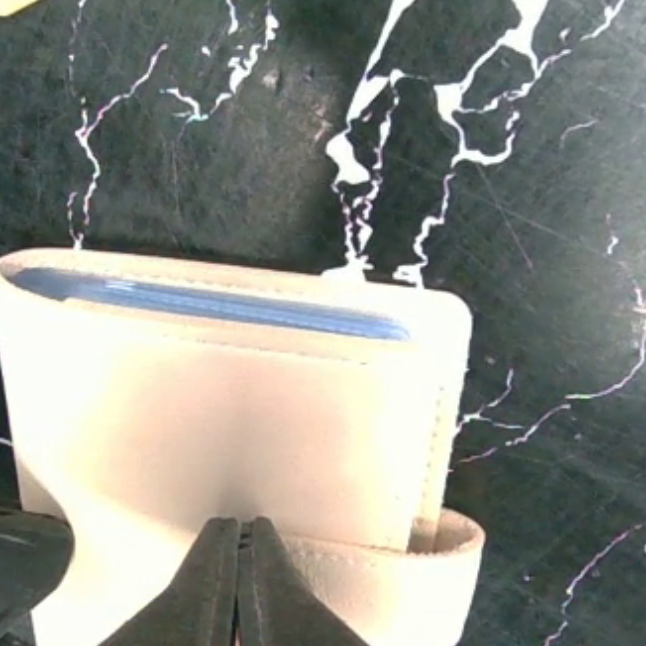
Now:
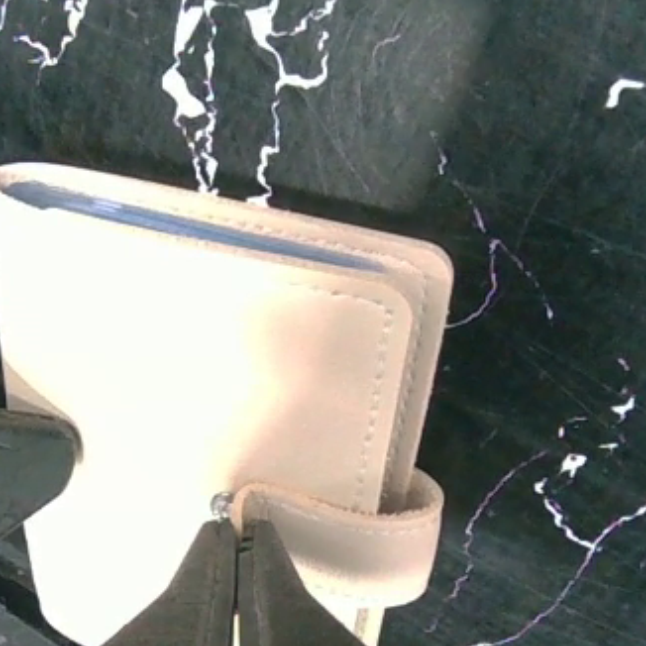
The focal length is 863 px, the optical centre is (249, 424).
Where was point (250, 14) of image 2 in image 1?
[439, 89]
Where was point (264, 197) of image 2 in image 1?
[418, 266]
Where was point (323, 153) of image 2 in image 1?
[491, 227]
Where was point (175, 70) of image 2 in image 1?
[344, 136]
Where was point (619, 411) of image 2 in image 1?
out of view
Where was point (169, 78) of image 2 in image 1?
[335, 143]
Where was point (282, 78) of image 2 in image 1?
[461, 153]
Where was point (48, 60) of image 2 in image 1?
[197, 115]
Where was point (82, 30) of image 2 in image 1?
[244, 88]
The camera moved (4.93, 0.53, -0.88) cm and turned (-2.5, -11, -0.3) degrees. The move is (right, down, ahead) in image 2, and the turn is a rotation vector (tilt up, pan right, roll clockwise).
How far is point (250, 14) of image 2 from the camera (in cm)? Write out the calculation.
Same point in image 1: (439, 89)
Lens distortion: small
Without the rotation = (439, 89) rotated by (2.5, 11, 0.3) degrees = (630, 23)
Parallax in x = 630 − 250 = 380 px
Pixels from centre = 630 − 249 = 381 px
Depth = (focal length × move right − pixels from centre × move ahead) ÷ parallax = (863 × 4.93 − 381 × (-0.88)) ÷ 380 = (4254.59 − (-335.28)) ÷ 380 = 4589.87 ÷ 380 = 12.1 cm
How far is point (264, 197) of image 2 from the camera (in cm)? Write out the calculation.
Same point in image 1: (418, 266)
Lens distortion: small
Without the rotation = (418, 266) rotated by (2.5, 11, 0.3) degrees = (603, 217)
Parallax in x = 603 − 264 = 339 px
Pixels from centre = 603 − 249 = 354 px
Depth = (focal length × move right − pixels from centre × move ahead) ÷ parallax = (863 × 4.93 − 354 × (-0.88)) ÷ 339 = (4254.59 − (-311.52)) ÷ 339 = 4566.11 ÷ 339 = 13.5 cm
